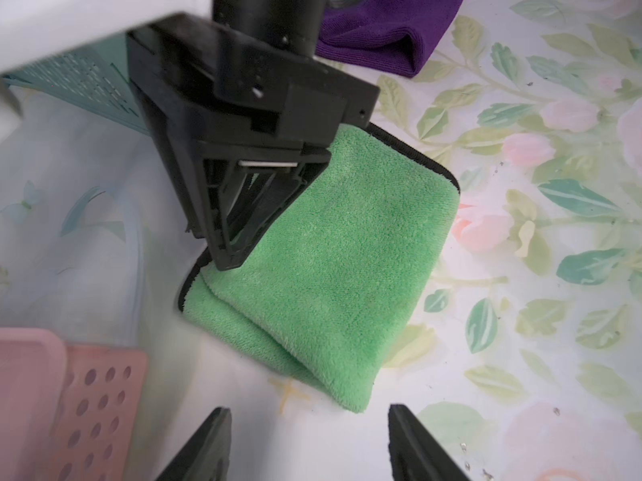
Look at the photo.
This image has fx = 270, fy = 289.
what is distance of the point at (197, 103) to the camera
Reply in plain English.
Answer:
Roughly 79 millimetres from the viewpoint.
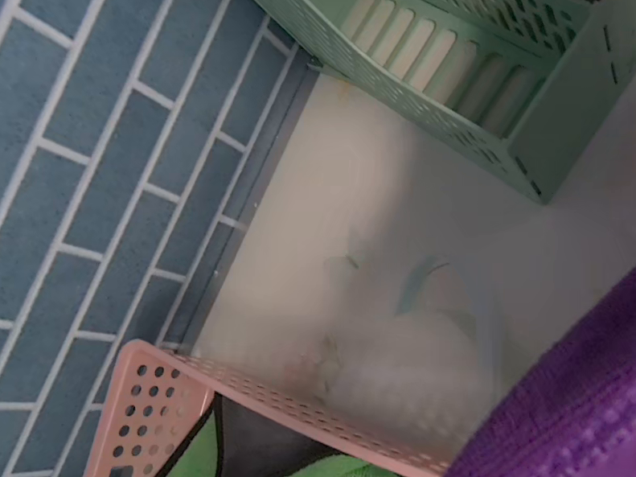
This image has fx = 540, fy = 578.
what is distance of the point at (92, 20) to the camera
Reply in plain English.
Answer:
Roughly 376 millimetres from the viewpoint.
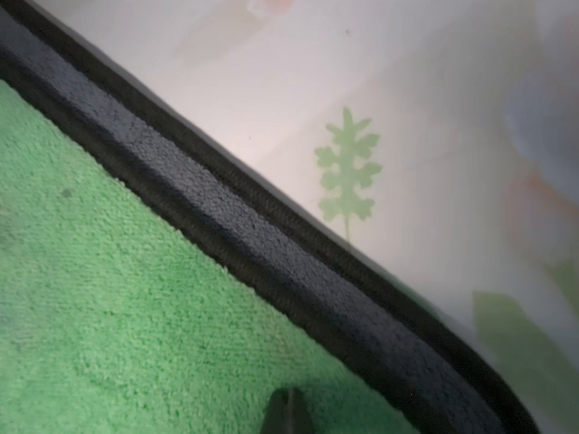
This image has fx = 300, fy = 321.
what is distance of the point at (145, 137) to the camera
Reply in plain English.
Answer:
Roughly 109 millimetres from the viewpoint.
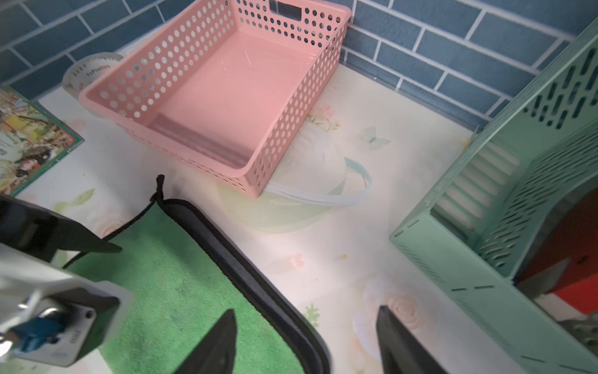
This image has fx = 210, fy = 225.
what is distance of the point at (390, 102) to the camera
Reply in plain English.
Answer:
Roughly 388 millimetres from the viewpoint.
